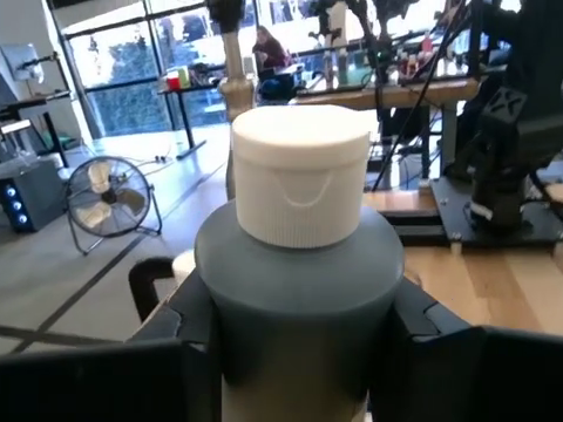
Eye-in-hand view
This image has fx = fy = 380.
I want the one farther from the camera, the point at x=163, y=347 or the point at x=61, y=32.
point at x=61, y=32
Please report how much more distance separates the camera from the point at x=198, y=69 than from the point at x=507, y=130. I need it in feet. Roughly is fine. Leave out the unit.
12
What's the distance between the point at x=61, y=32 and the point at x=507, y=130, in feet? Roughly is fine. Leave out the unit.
18
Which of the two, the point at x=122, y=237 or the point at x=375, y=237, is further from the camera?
point at x=122, y=237
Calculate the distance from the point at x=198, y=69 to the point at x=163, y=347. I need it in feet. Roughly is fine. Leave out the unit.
14
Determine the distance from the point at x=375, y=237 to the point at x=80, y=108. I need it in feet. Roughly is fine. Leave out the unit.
18
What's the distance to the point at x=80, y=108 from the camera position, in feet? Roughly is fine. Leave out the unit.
15
